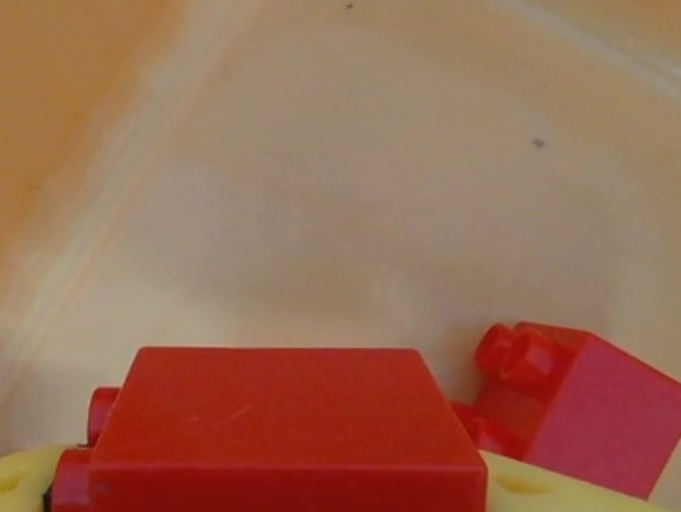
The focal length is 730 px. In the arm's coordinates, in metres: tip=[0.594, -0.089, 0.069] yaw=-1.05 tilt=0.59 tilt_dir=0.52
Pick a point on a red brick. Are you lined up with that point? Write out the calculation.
Red brick: pixel (277, 444)
Spot straight below the gripper: (258, 483)
Error right in the image ≈ 0.002 m
Error up in the image ≈ 0.009 m
Image right, in the arm's axes = (cos(yaw), sin(yaw)) = (cos(-1.05), sin(-1.05)) = (0.498, -0.867)
Image up, in the arm's axes = (-sin(yaw), cos(yaw)) = (0.867, 0.498)
Move = error right × image right + error up × image up = 0.002 × (0.498, -0.867) + 0.009 × (0.867, 0.498) = (0.009, 0.003) m
Target = tip + move = (0.594, -0.089) + (0.009, 0.003) = (0.603, -0.086) m
Length of the move = √(0.009² + 0.003²) = 0.009 m
Lined up (within 0.02 m)? 0.009 < 0.02, so yes
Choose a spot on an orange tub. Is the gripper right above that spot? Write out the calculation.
Orange tub: pixel (442, 48)
Spot straight below the gripper: (258, 483)
Error right in the image ≈ 0.036 m
Error up in the image ≈ 0.074 m
Image right, in the arm's axes = (cos(yaw), sin(yaw)) = (cos(-1.05), sin(-1.05)) = (0.498, -0.867)
Image up, in the arm's axes = (-sin(yaw), cos(yaw)) = (0.867, 0.498)
Move = error right × image right + error up × image up = 0.036 × (0.498, -0.867) + 0.074 × (0.867, 0.498) = (0.082, 0.006) m
Target = tip + move = (0.594, -0.089) + (0.082, 0.006) = (0.676, -0.083) m
Length of the move = √(0.082² + 0.006²) = 0.082 m
Lined up (within 0.02 m)? 0.082 ≥ 0.02, so no
